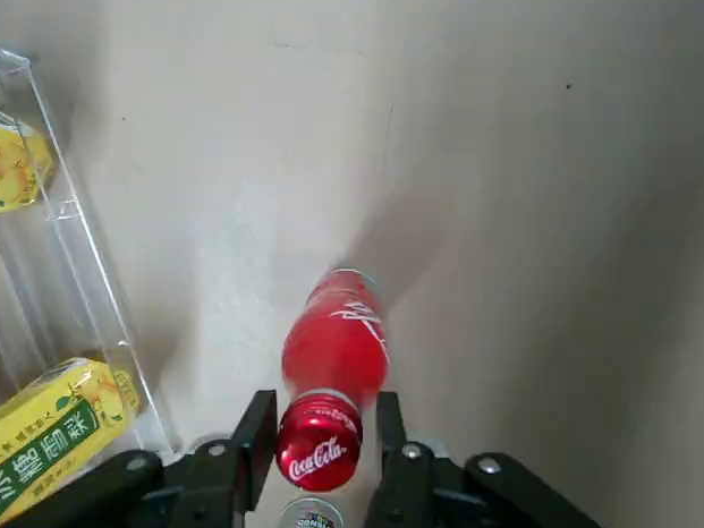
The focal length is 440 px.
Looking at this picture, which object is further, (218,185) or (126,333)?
(126,333)

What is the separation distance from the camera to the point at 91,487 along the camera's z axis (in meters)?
0.093

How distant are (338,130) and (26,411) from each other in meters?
0.258

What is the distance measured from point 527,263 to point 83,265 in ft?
1.063

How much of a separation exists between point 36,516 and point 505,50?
319 millimetres

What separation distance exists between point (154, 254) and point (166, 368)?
0.089 metres

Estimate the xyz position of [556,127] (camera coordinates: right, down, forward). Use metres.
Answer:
(0.136, -0.091, 0.293)

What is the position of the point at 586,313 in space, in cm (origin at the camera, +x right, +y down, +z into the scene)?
(16.9, 3.5, 31.4)

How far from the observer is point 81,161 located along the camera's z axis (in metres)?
0.311

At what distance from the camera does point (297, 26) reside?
0.949 ft

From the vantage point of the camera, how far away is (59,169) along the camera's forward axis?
31.2 centimetres

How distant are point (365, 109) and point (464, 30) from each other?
3.15 inches

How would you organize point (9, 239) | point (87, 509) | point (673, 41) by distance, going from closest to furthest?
point (87, 509), point (673, 41), point (9, 239)

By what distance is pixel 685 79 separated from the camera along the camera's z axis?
0.932ft

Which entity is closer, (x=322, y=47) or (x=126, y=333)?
(x=322, y=47)

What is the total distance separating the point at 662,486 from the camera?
1.099 ft

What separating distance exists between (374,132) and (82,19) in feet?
0.687

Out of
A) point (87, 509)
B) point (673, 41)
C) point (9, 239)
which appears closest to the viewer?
point (87, 509)

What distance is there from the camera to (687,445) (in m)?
0.328

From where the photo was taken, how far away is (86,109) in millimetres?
305

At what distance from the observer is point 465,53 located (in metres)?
0.287

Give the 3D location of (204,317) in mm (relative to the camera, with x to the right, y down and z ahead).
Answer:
(-110, 40, 328)

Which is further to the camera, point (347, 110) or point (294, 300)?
point (294, 300)
